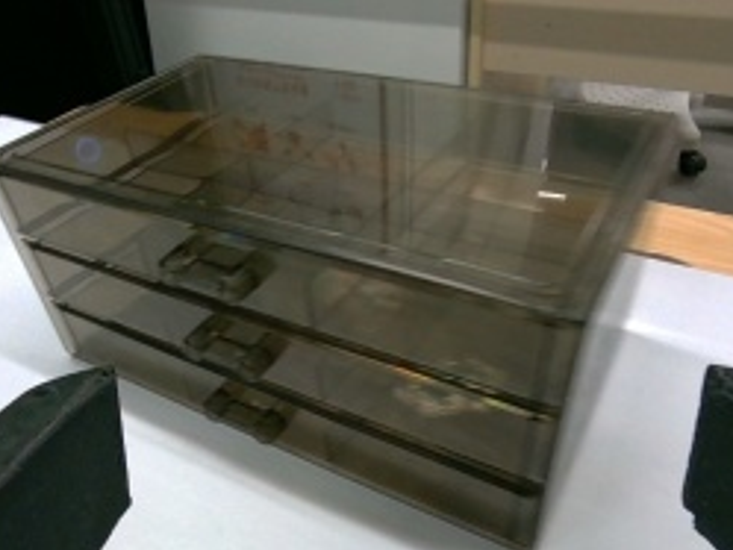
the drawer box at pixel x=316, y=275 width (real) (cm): 16
